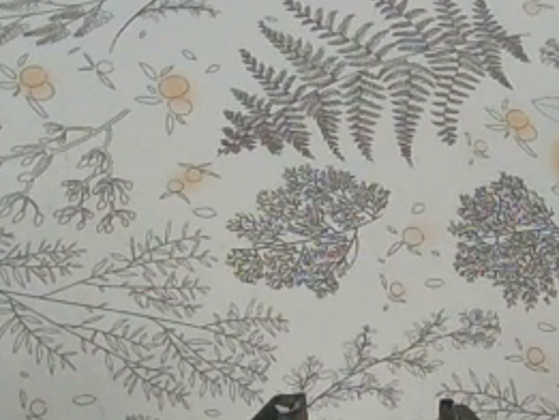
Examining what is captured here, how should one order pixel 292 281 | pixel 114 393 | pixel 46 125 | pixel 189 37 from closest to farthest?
pixel 114 393 < pixel 292 281 < pixel 46 125 < pixel 189 37

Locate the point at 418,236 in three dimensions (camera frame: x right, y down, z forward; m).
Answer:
(0.060, 0.012, 0.358)

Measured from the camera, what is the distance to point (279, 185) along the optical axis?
14.29 inches

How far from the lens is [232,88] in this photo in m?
0.382

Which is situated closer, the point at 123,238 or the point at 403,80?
the point at 123,238

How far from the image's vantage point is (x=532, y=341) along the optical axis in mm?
340

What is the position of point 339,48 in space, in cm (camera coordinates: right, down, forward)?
(2.8, -7.3, 39.7)

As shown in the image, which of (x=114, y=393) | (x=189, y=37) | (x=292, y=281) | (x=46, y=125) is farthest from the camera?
(x=189, y=37)

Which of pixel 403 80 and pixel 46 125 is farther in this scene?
pixel 403 80

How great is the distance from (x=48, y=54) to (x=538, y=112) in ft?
0.721

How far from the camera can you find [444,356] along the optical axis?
334 mm

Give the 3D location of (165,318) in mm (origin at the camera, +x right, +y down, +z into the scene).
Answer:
(-44, 43, 334)

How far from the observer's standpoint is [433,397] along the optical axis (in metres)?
0.326

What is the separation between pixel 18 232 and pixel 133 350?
0.218 ft

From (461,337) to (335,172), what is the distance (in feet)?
0.294

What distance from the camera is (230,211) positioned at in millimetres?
356

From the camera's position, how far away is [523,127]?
0.387 m

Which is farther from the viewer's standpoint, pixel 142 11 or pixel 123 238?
pixel 142 11

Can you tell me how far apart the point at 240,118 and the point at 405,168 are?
7.5cm

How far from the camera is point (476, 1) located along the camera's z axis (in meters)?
0.417

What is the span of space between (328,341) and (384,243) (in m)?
0.051

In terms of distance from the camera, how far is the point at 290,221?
0.356m

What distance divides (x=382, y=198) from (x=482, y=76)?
8.4cm
